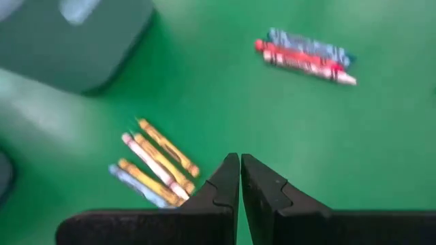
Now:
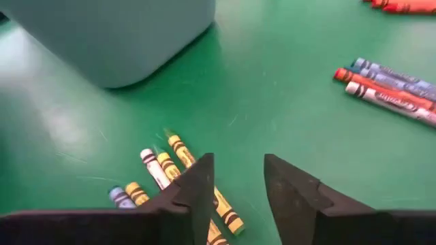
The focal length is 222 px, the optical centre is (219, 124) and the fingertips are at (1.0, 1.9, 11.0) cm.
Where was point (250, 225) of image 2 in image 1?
[204, 169]
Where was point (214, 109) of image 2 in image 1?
[170, 93]
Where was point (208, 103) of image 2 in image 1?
[164, 89]
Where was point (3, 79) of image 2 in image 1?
out of view
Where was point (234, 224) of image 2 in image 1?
[193, 171]
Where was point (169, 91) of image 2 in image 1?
[131, 85]
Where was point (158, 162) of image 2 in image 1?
[136, 142]
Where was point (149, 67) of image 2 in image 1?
[110, 69]
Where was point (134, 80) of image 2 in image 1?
[100, 82]
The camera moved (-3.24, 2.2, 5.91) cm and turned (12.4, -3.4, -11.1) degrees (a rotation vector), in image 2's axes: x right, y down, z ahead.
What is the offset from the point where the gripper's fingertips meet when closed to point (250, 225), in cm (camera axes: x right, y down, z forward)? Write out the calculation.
In image 1: (204, 169)
Lens distortion: small
Without the rotation = (204, 169) rotated by (-12.4, 3.4, 11.1) degrees = (203, 219)
Shift in x = 203 − 250 = -47 px
Pixels from centre = 203 − 219 = -16 px
Depth = (focal length × move right − pixels from centre × move ahead) / shift = (222 × (-3.24) − (-16) × 5.91) / (-47) = (-719.28 − (-94.56)) / (-47) = -624.72 / (-47) = 13.3 cm
Right of the camera = (x − centre x) × depth / focal length = (250 − 219) × 13.3 / 222 = 1.9 cm
Down from the camera = (y − centre y) × depth / focal length = (225 − 124) × 13.3 / 222 = 6.1 cm
From the fingertips = (right, down, depth) − fingertips = (1.9, 6.1, 13.3) − (1.0, 1.9, 11.0) = (0.9, 4.2, 2.3) cm
Between the fingers? no
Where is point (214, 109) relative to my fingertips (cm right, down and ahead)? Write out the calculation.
In image 1: (170, 93)
Lens distortion: small
Without the rotation = (170, 93) rotated by (-12.4, 3.4, 11.1) degrees = (186, 134)
Shift in x = 186 − 214 = -28 px
Pixels from centre = 186 − 219 = -33 px
Depth = (focal length × move right − pixels from centre × move ahead) / shift = (222 × (-3.24) − (-33) × 5.91) / (-28) = (-719.28 − (-195.03)) / (-28) = -524.25 / (-28) = 18.7 cm
Right of the camera = (x − centre x) × depth / focal length = (214 − 219) × 18.7 / 222 = -0.4 cm
Down from the camera = (y − centre y) × depth / focal length = (109 − 124) × 18.7 / 222 = -1.3 cm
From the fingertips = (right, down, depth) − fingertips = (-0.4, -1.3, 18.7) − (1.0, 1.9, 11.0) = (-1.4, -3.2, 7.7) cm
Between the fingers? no
